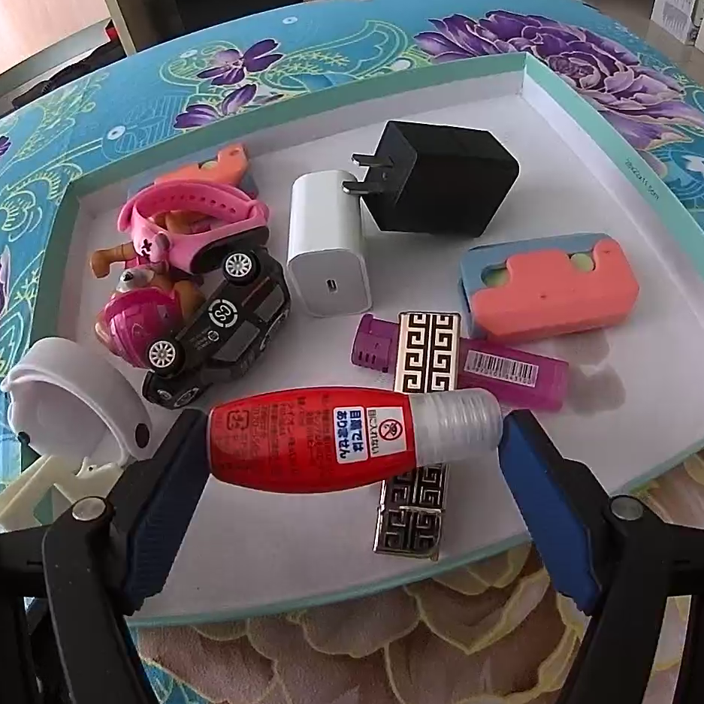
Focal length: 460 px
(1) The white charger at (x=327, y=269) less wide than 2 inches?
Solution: Yes
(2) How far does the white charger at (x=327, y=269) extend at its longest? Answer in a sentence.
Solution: Taking its longest dimension, the white charger at (x=327, y=269) measures about 2.2 inches.
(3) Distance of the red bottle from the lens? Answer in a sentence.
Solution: The depth of the red bottle is 4.2 inches.
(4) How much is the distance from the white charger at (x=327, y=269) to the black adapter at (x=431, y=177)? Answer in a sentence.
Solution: Measured in 3D, the distance from the white charger at (x=327, y=269) to the black adapter at (x=431, y=177) is 2.0 inches.
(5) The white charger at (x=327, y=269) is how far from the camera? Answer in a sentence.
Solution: The z-distance from the camera to the white charger at (x=327, y=269) is 6.4 inches.
